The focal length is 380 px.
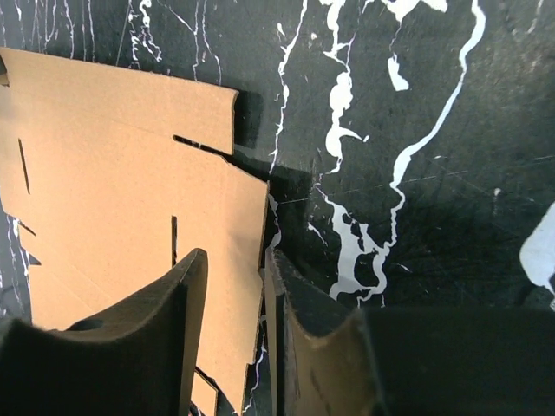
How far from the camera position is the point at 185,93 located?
0.171 meters

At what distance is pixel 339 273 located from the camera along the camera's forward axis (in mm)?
148

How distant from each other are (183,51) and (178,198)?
0.071m

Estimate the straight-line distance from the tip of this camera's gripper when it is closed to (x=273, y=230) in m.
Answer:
0.023

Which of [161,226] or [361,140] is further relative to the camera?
[161,226]

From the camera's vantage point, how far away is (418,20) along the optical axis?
11.3 centimetres

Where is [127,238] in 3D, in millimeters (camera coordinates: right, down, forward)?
(-96, 20, 233)

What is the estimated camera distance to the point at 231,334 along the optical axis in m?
0.190

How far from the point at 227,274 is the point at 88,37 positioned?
163 millimetres

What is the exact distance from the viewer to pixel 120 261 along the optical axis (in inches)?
9.60

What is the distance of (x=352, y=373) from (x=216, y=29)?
151 millimetres

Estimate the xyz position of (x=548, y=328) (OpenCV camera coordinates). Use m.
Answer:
(0.024, 0.011, 0.034)

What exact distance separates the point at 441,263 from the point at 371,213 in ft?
0.091

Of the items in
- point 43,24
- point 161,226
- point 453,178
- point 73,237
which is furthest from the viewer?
point 73,237

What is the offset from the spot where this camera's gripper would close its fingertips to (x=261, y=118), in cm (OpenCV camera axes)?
(1.1, -5.6, 0.5)

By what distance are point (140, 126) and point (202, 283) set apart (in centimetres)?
9.7

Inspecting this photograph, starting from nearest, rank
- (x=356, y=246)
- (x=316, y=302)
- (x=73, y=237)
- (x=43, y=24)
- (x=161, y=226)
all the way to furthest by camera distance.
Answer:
(x=316, y=302)
(x=356, y=246)
(x=161, y=226)
(x=43, y=24)
(x=73, y=237)

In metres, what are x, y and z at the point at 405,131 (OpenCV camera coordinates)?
(0.040, -0.024, 0.122)

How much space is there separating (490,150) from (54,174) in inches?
11.20

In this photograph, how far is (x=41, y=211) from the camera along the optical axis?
0.308 metres

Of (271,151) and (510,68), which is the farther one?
(271,151)

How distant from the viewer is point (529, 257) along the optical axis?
0.359ft

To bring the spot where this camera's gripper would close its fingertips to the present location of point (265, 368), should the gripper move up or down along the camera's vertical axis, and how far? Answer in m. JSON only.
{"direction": "down", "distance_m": 0.060}

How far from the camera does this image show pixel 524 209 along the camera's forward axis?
4.24 inches

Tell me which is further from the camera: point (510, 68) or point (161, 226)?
point (161, 226)

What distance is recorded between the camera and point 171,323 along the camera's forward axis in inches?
3.93

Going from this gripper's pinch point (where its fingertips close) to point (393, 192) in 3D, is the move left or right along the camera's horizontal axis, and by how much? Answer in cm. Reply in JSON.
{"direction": "right", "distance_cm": 5.6}
